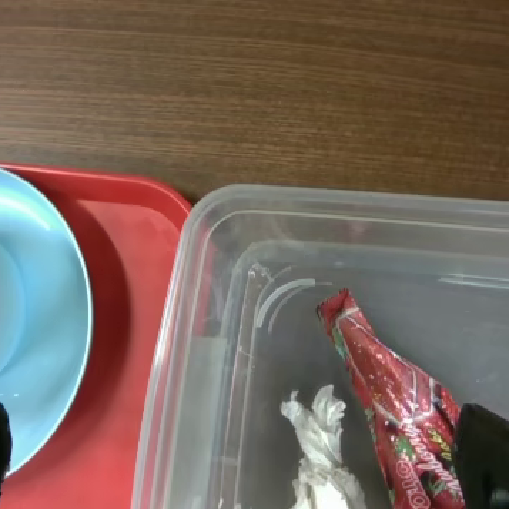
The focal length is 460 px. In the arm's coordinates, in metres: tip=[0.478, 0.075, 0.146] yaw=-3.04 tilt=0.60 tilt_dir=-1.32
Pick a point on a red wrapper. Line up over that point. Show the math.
Red wrapper: pixel (408, 404)
Where the gripper would land: (261, 369)
Error right in the image ≈ 0.069 m
Error up in the image ≈ -0.014 m
Image right, in the arm's axes = (cos(yaw), sin(yaw)) = (cos(-3.04), sin(-3.04)) = (-0.995, -0.101)
Image up, in the arm's axes = (-sin(yaw), cos(yaw)) = (0.101, -0.995)
Move = error right × image right + error up × image up = 0.069 × (-0.995, -0.101) + (-0.014) × (0.101, -0.995) = (-0.070, 0.007) m
Goal = tip + move = (0.478, 0.075) + (-0.070, 0.007) = (0.408, 0.082) m
Distance to move = √((-0.070)² + 0.007²) = 0.070 m
Lined up already (within 0.02 m)? 0.070 ≥ 0.02, so no
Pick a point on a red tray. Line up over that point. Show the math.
Red tray: pixel (126, 213)
Where the gripper would land: (261, 369)
Error right in the image ≈ -0.078 m
Error up in the image ≈ 0.086 m
Image right, in the arm's axes = (cos(yaw), sin(yaw)) = (cos(-3.04), sin(-3.04)) = (-0.995, -0.101)
Image up, in the arm's axes = (-sin(yaw), cos(yaw)) = (0.101, -0.995)
Move = error right × image right + error up × image up = -0.078 × (-0.995, -0.101) + 0.086 × (0.101, -0.995) = (0.086, -0.078) m
Goal = tip + move = (0.478, 0.075) + (0.086, -0.078) = (0.564, -0.003) m
Distance to move = √(0.086² + (-0.078)²) = 0.116 m
Lined up already (within 0.02 m)? 0.116 ≥ 0.02, so no
